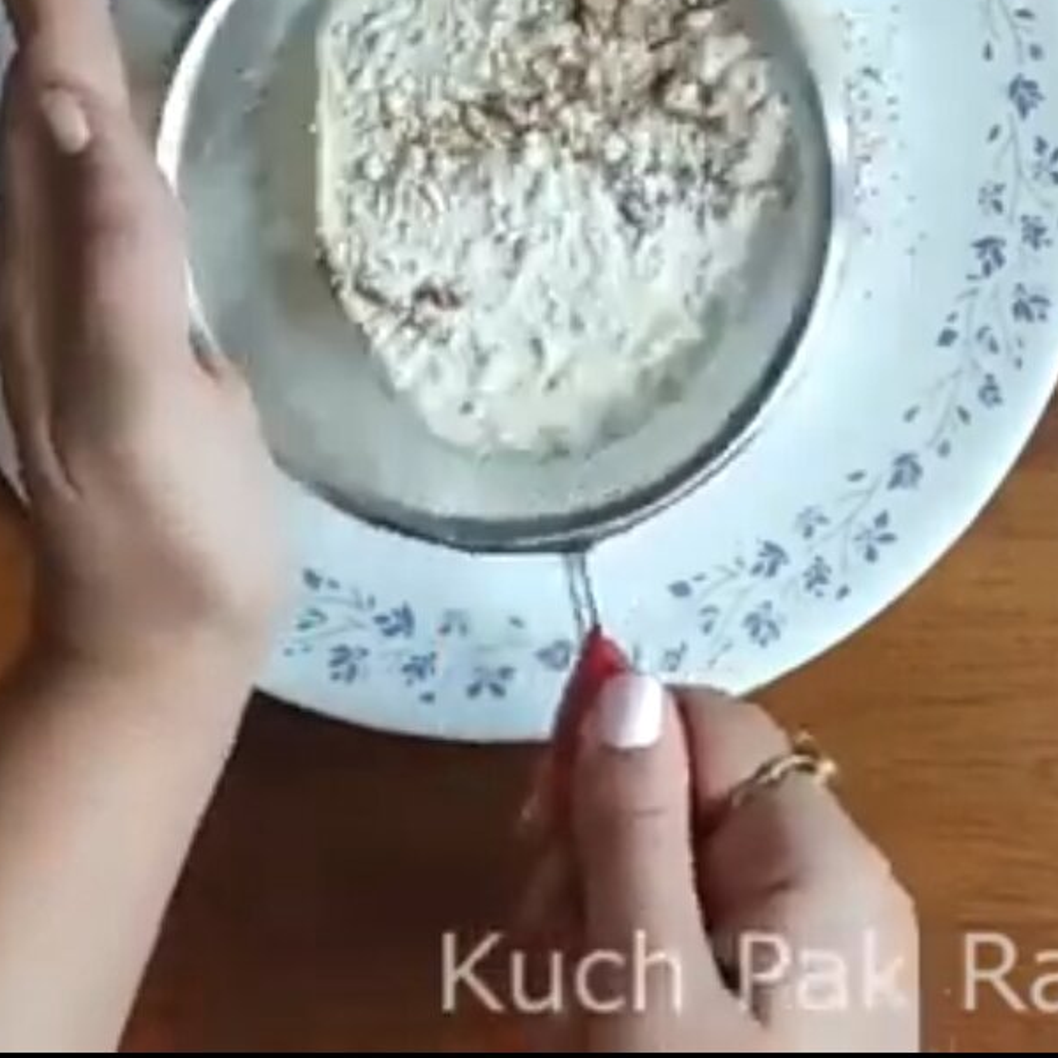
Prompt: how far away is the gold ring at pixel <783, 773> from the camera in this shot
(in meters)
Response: 0.93 meters

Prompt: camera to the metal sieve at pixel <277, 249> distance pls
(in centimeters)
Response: 95 centimeters

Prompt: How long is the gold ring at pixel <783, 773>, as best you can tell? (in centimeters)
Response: 2 centimeters

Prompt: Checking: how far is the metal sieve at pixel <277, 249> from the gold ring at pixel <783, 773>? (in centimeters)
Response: 15 centimeters

